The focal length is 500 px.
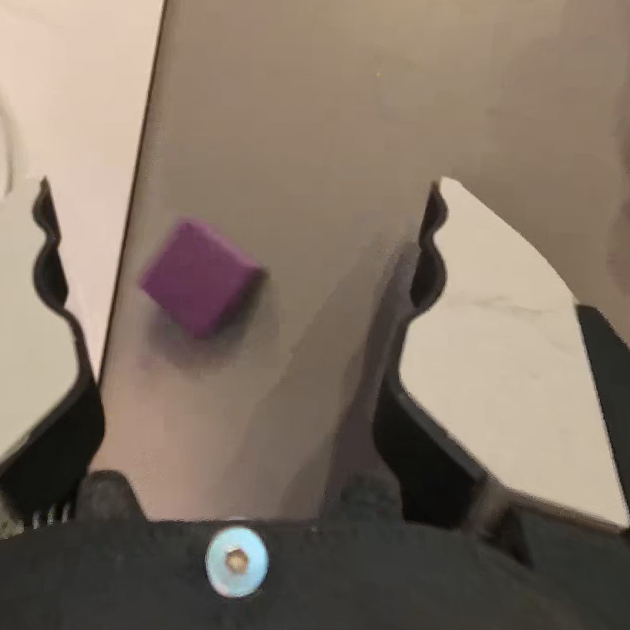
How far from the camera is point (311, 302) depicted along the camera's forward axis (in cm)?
15.9

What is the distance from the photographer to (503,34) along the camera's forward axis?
0.483 ft

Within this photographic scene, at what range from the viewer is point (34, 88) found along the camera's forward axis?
14.6cm

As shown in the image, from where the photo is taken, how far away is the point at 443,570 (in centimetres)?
5.7

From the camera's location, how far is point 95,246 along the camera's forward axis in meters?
0.153

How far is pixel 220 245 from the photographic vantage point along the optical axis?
0.142 meters
